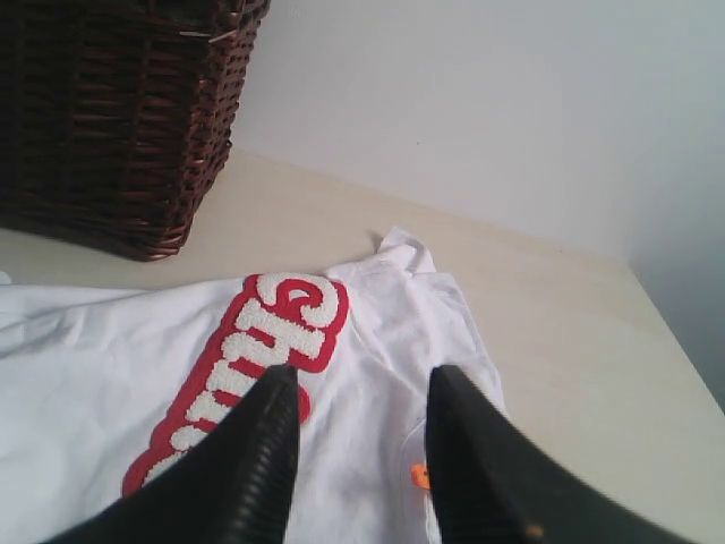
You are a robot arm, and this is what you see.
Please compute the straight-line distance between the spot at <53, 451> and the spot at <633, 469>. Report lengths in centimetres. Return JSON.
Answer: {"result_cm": 42.2}
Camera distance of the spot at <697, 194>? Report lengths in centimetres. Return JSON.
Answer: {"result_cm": 69.5}
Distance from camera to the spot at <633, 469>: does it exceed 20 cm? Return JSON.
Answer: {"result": true}
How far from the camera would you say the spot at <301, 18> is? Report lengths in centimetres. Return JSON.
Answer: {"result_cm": 60.9}
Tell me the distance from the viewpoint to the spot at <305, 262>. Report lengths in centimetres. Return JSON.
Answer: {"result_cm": 54.8}
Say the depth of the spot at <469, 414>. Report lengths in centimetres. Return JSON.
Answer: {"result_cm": 9.3}
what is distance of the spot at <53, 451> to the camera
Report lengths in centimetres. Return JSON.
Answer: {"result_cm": 31.2}
